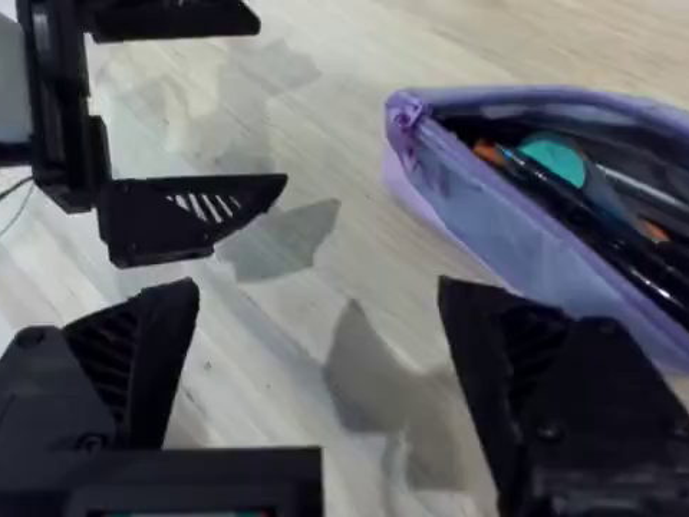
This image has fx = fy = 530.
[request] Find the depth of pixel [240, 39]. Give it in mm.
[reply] 425 mm
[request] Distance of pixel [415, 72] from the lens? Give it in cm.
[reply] 36.5 cm
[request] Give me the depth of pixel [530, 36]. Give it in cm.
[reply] 34.0 cm
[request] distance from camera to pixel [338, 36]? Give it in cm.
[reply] 39.1 cm
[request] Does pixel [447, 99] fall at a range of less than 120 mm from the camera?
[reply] No
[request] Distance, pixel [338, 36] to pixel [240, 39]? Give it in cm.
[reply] 8.9 cm
